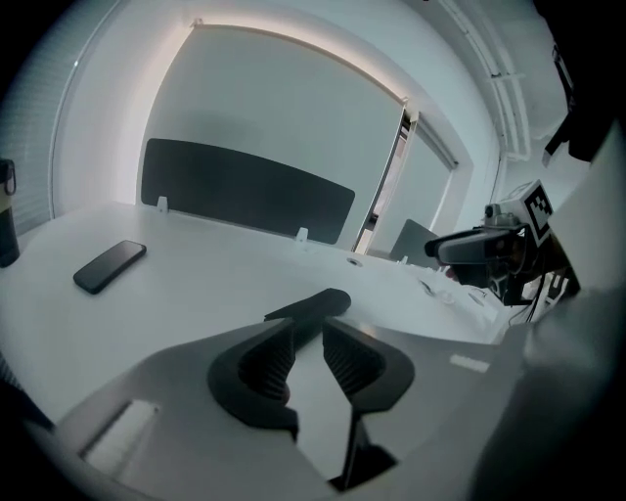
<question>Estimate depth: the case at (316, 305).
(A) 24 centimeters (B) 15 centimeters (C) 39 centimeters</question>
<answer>A</answer>
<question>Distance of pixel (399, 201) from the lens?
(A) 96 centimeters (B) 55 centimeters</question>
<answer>A</answer>
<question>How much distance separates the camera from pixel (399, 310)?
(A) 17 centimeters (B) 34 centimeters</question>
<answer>B</answer>
